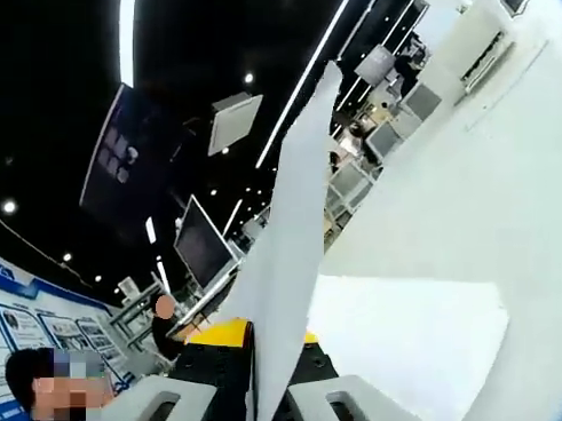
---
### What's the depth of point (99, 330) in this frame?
2.67 meters

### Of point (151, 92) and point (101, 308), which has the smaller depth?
point (151, 92)

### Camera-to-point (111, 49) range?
1.37 meters

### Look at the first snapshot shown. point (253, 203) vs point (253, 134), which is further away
point (253, 203)

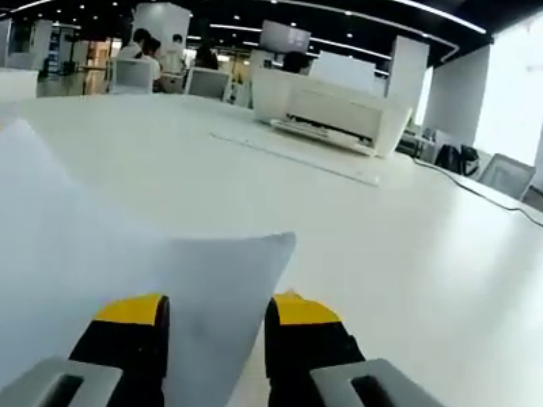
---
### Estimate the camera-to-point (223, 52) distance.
4.67 meters

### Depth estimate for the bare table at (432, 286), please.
0.19 meters

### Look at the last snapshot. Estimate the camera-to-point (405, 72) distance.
4.64 meters

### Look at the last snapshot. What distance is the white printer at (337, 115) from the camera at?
0.70 meters

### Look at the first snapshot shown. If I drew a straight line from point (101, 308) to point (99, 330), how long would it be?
1.22 meters

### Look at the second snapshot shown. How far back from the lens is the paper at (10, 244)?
0.11 meters

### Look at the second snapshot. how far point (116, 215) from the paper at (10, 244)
0.08 meters

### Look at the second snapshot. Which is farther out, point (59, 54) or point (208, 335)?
point (59, 54)

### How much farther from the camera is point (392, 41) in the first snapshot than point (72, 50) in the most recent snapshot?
0.86 meters

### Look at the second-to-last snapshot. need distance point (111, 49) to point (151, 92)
0.76 meters

